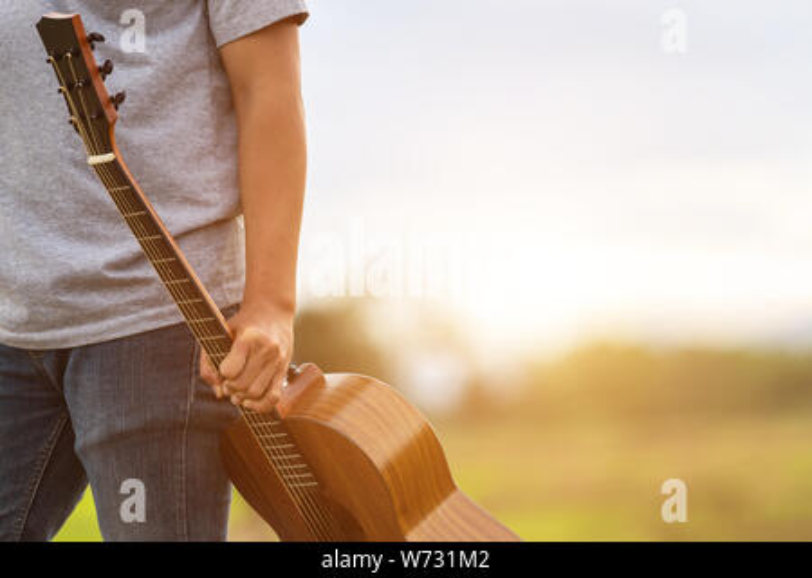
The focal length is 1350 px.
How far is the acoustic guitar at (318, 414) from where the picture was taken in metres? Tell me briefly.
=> Maybe 1.5 m.
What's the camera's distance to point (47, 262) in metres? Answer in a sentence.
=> It's 1.4 m away.
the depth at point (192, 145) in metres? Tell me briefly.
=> Looks like 1.4 m.
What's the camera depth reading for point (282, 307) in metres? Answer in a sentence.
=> It's about 1.4 m away.
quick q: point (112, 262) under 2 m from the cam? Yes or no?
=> yes
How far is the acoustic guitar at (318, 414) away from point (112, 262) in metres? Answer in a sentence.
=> The distance is about 0.3 m.
